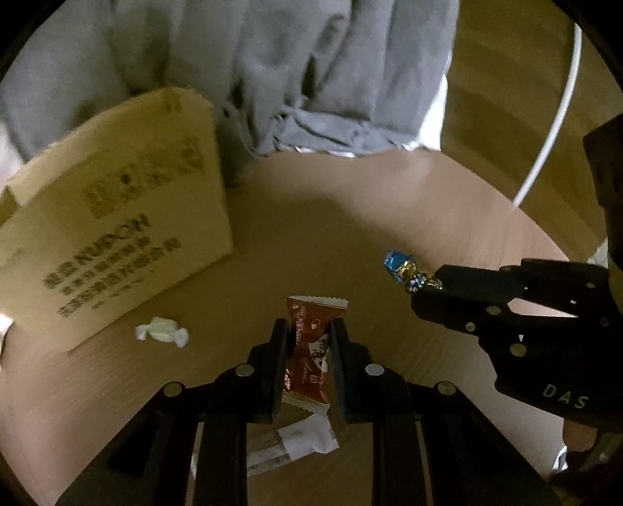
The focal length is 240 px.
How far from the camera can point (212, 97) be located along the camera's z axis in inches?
7.72

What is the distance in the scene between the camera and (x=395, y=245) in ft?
0.86

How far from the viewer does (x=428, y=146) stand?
0.45 metres

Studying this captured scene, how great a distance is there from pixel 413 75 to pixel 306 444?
1.695ft

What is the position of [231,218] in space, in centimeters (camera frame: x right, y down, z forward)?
(-9.0, -5.2, 26.5)

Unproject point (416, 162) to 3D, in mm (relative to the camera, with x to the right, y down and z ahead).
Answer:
(212, -199, 411)

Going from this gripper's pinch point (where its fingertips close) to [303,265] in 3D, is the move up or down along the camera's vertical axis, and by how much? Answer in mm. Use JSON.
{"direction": "up", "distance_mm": 32}

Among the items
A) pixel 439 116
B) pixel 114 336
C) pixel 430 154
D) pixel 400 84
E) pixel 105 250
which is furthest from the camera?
pixel 430 154

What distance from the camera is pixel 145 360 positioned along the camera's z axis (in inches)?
6.15

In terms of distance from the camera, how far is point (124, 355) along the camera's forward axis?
0.504 feet

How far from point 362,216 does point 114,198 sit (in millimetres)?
258

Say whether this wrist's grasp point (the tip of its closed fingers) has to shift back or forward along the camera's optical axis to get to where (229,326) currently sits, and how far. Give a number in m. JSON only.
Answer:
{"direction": "forward", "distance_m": 0.057}

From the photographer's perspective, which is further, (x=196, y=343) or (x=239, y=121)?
(x=239, y=121)

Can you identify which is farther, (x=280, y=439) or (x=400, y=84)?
(x=400, y=84)

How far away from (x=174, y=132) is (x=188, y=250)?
104 mm

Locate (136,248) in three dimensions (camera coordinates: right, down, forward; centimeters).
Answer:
(-12.8, -1.1, 14.4)

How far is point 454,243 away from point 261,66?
0.34 m

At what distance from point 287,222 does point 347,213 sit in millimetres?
76

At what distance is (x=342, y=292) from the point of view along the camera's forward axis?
21.8cm

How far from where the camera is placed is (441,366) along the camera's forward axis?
17.8cm

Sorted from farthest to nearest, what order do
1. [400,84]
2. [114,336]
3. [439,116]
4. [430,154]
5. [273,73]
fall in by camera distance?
[430,154], [439,116], [400,84], [273,73], [114,336]

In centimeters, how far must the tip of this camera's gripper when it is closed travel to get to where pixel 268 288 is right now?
9.2

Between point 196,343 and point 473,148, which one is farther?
point 473,148

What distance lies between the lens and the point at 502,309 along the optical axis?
0.08 metres

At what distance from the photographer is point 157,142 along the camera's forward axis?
0.10 metres

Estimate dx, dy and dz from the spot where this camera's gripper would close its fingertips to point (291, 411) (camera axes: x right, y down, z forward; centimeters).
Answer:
(-1.3, 7.2, 1.8)

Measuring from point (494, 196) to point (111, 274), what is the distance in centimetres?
62.6
